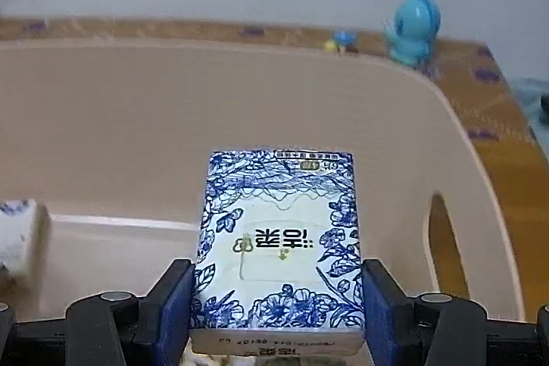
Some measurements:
Rotating the picture 90 degrees counterclockwise, which would sit farther left, the blue-patterned packet at (279, 252) or the small blue toy at (418, 20)?
a: the small blue toy
b: the blue-patterned packet
-> a
When rendering a z-buffer whose values increase with distance from the camera, which has the larger value, the blue-patterned packet at (279, 252) or the small blue toy at (418, 20)?
a: the blue-patterned packet
b: the small blue toy
-> b
On the horizontal interval spanning the centers of the small blue toy at (418, 20) and the blue-patterned packet at (279, 252), which end, left or right, is the blue-patterned packet at (279, 252) at?
a: left
b: right
-> a
If a detector's box slid from the blue-patterned packet at (279, 252) onto the small blue toy at (418, 20) by mistake, did it slide left or right?
a: left
b: right
-> b
